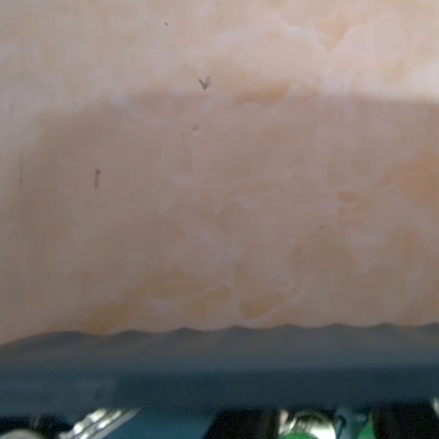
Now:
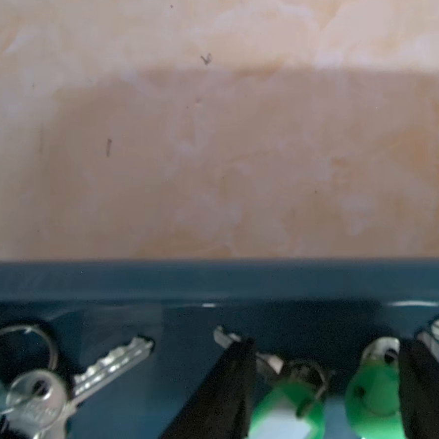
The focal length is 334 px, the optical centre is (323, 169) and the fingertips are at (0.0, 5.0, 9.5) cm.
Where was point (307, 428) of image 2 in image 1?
out of view
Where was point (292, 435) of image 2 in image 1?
out of view
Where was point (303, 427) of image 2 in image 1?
out of view
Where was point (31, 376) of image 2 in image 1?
[10, 438]
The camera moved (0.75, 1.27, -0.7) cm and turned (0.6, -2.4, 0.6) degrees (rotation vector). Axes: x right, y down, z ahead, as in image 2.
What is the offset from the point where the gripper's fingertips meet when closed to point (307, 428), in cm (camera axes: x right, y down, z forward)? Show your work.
Same point in image 1: out of view, so can't triangulate
Depth ≈ 9.9 cm
Right of the camera ≈ -0.5 cm
Down from the camera ≈ 7.2 cm
Offset = (right, down, depth) - fingertips = (-0.5, 7.2, 9.9) - (0.0, 5.0, 9.5) = (-0.5, 2.2, 0.4) cm
Between the fingers? no
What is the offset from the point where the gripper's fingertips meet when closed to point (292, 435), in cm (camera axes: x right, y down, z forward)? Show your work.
Same point in image 1: out of view, so can't triangulate
Depth ≈ 9.8 cm
Right of the camera ≈ -0.9 cm
Down from the camera ≈ 7.3 cm
Offset = (right, down, depth) - fingertips = (-0.9, 7.3, 9.8) - (0.0, 5.0, 9.5) = (-0.9, 2.3, 0.3) cm
Between the fingers? no
